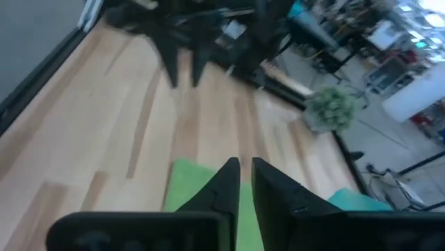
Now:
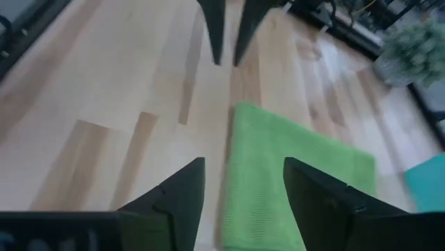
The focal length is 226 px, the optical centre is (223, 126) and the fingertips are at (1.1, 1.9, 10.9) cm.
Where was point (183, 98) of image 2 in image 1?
[131, 157]
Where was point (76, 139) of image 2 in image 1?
[41, 197]
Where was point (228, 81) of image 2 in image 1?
[170, 140]
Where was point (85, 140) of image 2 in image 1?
[49, 197]
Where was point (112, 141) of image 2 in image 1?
[70, 196]
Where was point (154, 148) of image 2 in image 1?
[104, 199]
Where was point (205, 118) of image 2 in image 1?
[148, 172]
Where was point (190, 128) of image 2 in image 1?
[136, 181]
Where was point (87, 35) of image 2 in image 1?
[57, 110]
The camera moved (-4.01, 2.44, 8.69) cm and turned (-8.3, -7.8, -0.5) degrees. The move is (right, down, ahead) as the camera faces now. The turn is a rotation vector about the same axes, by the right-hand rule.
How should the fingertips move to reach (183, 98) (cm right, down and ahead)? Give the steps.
In image 1: (131, 157)
Lens distortion: small
Corrected for the turn = (131, 157) rotated by (8.3, 7.8, 0.5) degrees = (166, 123)
Parallax in y = 123 - 98 = 25 px
Pixels from centre = 123 - 126 = -3 px
Depth = (focal length * move down - pixels from centre * move ahead) / parallax = (226 * 2.44 - (-3) * 8.69) / 25 = (551.44 - (-26.07)) / 25 = 577.51 / 25 = 23.1 cm
Right of the camera = (x - centre x) * depth / focal length = (183 - 223) * 23.1 / 226 = -4.1 cm
Down from the camera = (y - centre y) * depth / focal length = (98 - 126) * 23.1 / 226 = -2.9 cm
Offset = (right, down, depth) - fingertips = (-4.1, -2.9, 23.1) - (1.1, 1.9, 10.9) = (-5.2, -4.8, 12.2) cm
Would closing now pinch that exact spot? no
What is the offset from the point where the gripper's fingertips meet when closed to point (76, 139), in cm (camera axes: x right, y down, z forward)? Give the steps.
In image 1: (41, 197)
Lens distortion: small
Corrected for the turn = (41, 197) rotated by (8.3, 7.8, 0.5) degrees = (91, 156)
Parallax in y = 156 - 139 = 17 px
Pixels from centre = 156 - 126 = 30 px
Depth = (focal length * move down - pixels from centre * move ahead) / parallax = (226 * 2.44 - 30 * 8.69) / 17 = (551.44 - 260.7) / 17 = 290.74 / 17 = 17.1 cm
Right of the camera = (x - centre x) * depth / focal length = (76 - 223) * 17.1 / 226 = -11.1 cm
Down from the camera = (y - centre y) * depth / focal length = (139 - 126) * 17.1 / 226 = 1.0 cm
Offset = (right, down, depth) - fingertips = (-11.1, 1.0, 17.1) - (1.1, 1.9, 10.9) = (-12.2, -0.9, 6.2) cm
Would closing now pinch that exact spot? no
